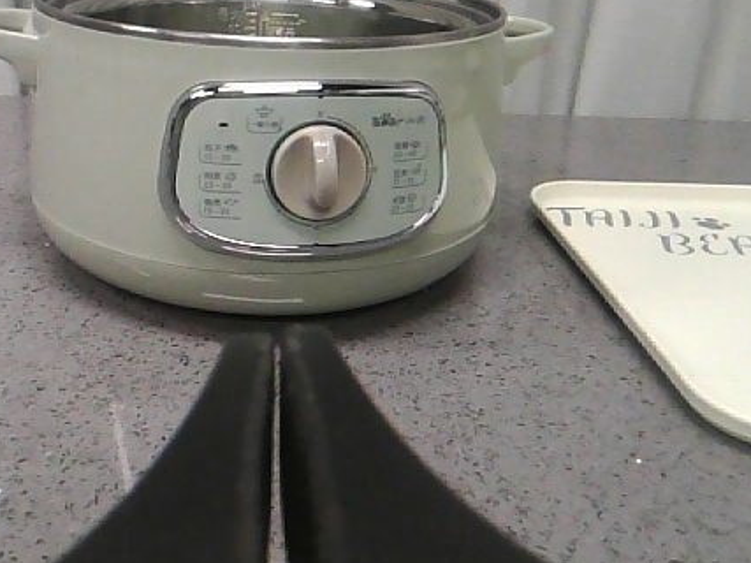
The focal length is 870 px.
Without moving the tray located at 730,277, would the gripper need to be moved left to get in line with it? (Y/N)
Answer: N
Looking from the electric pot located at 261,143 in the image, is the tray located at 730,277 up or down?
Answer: down
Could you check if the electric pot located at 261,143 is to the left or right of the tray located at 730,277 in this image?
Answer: left
